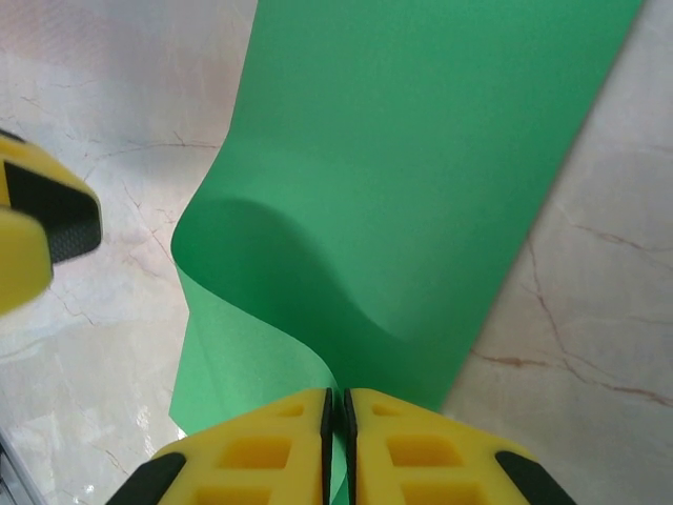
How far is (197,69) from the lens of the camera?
5.49 inches

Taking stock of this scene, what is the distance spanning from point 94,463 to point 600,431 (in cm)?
24.3

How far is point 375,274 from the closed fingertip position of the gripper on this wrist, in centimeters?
3.3

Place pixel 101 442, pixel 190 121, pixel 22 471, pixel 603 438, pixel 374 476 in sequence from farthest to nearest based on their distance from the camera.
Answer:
pixel 22 471 > pixel 101 442 > pixel 190 121 > pixel 603 438 > pixel 374 476

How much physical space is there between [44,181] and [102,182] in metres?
0.10

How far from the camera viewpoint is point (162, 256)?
0.533 ft

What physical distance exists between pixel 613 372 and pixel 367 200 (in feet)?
0.20

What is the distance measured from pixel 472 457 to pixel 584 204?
0.165 feet

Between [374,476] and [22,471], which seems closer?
[374,476]

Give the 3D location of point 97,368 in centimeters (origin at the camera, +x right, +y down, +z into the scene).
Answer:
(-11.9, 5.8, 20.8)

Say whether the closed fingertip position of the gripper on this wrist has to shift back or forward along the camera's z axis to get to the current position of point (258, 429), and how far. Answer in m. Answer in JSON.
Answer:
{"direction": "back", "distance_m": 0.022}

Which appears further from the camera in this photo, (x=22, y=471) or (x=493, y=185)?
(x=22, y=471)

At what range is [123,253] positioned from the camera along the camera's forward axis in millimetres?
181

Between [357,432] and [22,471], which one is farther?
[22,471]

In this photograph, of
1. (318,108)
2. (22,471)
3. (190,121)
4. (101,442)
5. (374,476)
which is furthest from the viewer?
(22,471)

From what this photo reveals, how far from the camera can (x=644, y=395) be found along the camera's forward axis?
0.07m

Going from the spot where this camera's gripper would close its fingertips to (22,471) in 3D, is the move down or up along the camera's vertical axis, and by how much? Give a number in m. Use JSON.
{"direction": "down", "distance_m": 0.121}

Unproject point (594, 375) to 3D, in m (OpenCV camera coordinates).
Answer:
(0.051, 0.023, 0.079)

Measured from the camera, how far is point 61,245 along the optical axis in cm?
10.4

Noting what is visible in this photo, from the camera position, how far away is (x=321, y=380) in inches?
4.38

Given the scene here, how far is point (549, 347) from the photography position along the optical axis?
8.3 cm

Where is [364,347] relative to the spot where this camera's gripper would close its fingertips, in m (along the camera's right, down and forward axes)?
(0.007, -0.011, 0.014)

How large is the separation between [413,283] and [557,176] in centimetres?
3.7

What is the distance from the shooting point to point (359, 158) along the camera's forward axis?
103 millimetres

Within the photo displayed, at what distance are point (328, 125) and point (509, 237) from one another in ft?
0.17

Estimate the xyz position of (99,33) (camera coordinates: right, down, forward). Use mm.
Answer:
(-100, -95, 175)

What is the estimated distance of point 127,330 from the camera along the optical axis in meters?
0.18
